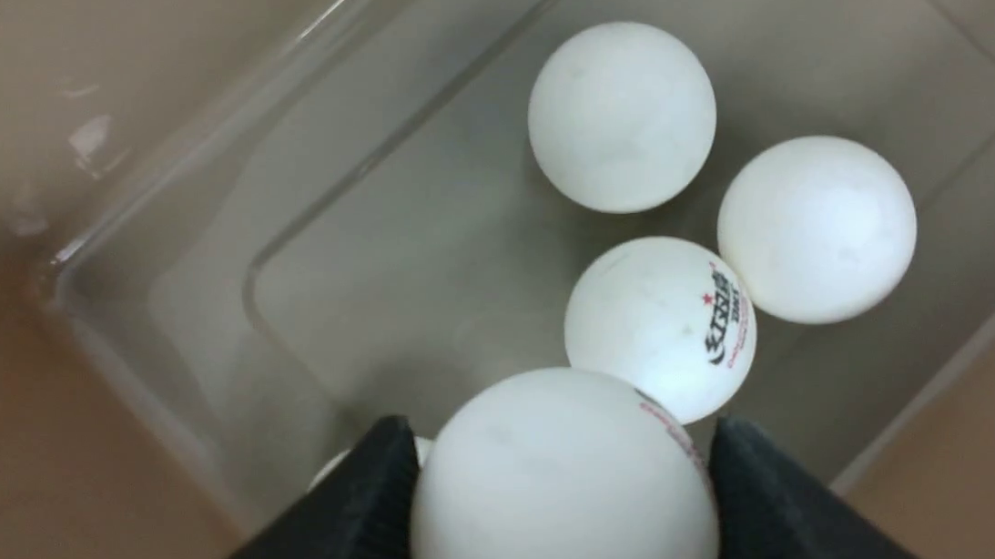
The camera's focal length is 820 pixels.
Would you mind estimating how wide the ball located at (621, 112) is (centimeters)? 3.6
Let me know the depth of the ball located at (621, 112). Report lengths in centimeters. 15.1
